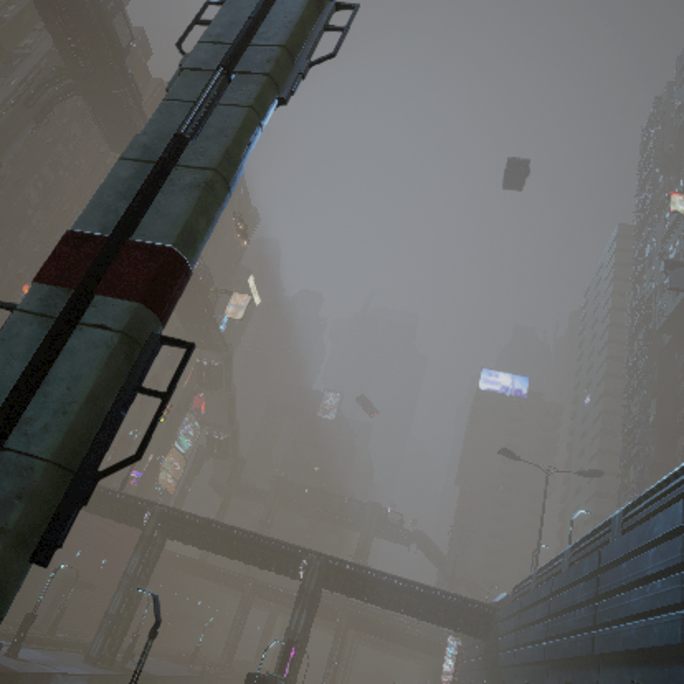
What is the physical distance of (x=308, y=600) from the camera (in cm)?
3651

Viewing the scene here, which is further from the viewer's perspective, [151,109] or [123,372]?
[151,109]

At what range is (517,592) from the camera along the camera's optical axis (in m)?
33.0

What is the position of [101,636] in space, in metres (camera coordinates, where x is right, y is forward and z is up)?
(-17.71, 35.73, -21.72)

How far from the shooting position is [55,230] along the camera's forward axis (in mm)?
55273

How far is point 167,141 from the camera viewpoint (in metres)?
9.63

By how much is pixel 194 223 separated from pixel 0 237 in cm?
5065

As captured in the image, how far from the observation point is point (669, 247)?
55630 millimetres

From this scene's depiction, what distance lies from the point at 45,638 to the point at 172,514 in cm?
1512

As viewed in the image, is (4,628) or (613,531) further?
(4,628)

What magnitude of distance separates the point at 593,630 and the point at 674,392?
42472 millimetres

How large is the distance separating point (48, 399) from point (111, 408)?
0.81 meters

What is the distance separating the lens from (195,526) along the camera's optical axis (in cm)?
3958

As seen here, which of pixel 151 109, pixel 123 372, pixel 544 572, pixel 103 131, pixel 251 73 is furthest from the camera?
pixel 151 109

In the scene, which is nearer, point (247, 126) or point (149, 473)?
point (247, 126)

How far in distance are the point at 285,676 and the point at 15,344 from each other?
32.1 meters

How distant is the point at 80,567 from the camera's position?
174 feet

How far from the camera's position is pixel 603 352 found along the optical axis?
8135cm

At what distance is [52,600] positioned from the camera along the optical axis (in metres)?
48.6

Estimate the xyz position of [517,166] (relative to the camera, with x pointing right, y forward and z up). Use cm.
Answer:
(1512, 4917, 1501)

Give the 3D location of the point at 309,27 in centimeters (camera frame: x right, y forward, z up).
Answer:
(-74, 1170, 647)

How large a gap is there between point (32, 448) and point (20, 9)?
63.7 metres

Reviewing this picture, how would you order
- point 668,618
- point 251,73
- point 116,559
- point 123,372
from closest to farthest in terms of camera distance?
point 123,372, point 251,73, point 668,618, point 116,559
